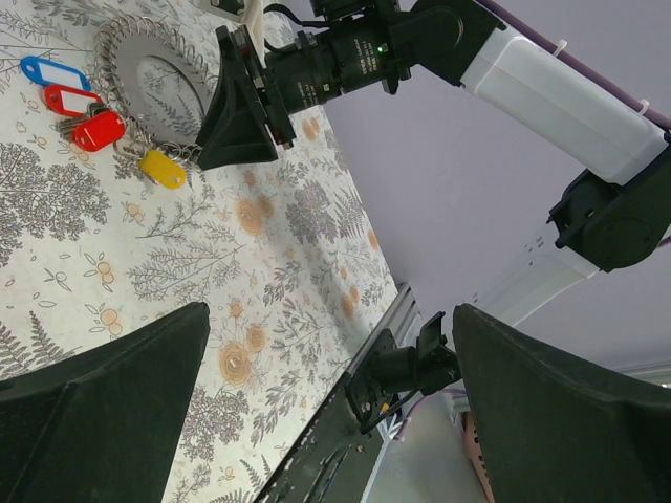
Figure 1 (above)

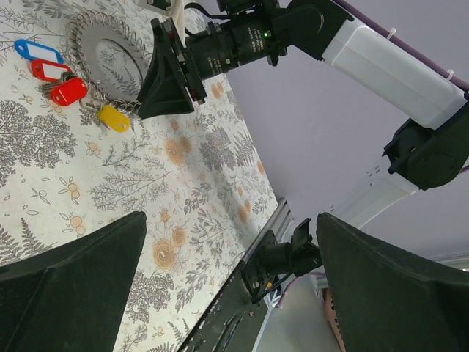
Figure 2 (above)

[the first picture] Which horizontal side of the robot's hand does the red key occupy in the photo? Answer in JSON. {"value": "left"}
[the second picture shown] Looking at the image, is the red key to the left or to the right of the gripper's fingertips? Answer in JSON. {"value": "left"}
